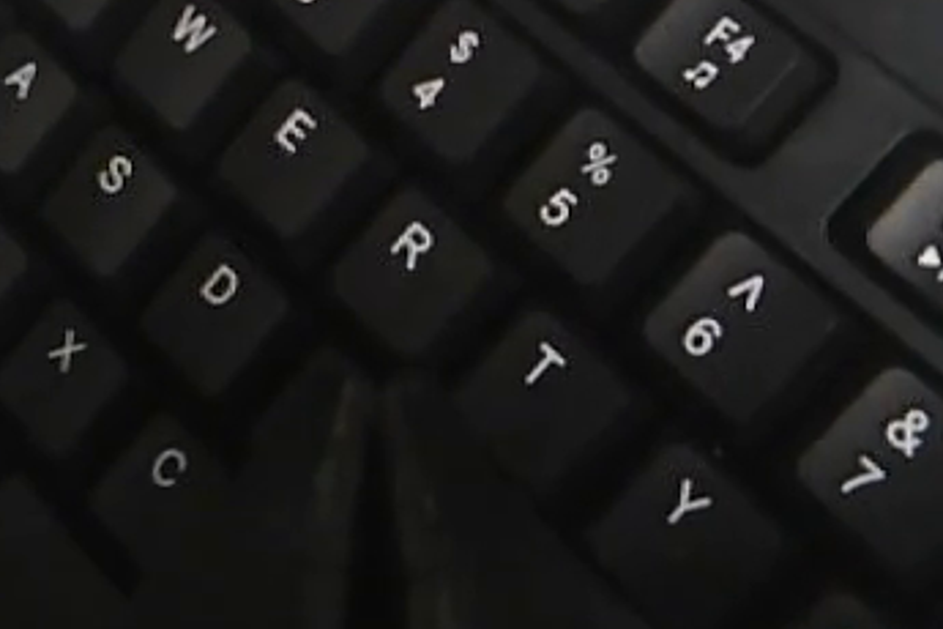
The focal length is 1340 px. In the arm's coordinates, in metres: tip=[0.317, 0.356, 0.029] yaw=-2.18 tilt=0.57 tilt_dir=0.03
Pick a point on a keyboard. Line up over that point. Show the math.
Keyboard: at (274, 9)
Where the gripper would land: (444, 507)
Offset right in the picture ≈ -0.023 m
Offset up in the picture ≈ 0.055 m
Picture right, in the arm's axes = (cos(yaw), sin(yaw)) = (cos(-2.18), sin(-2.18)) = (-0.572, -0.820)
Picture up, in the arm's axes = (-sin(yaw), cos(yaw)) = (0.820, -0.572)
Move = offset right × picture right + offset up × picture up = -0.023 × (-0.572, -0.820) + 0.055 × (0.820, -0.572) = (0.058, -0.013) m
Target = tip + move = (0.317, 0.356) + (0.058, -0.013) = (0.375, 0.343) m
Length of the move = √(0.058² + (-0.013)²) = 0.059 m
Lined up before the move (within 0.02 m)? 0.059 ≥ 0.02, so no
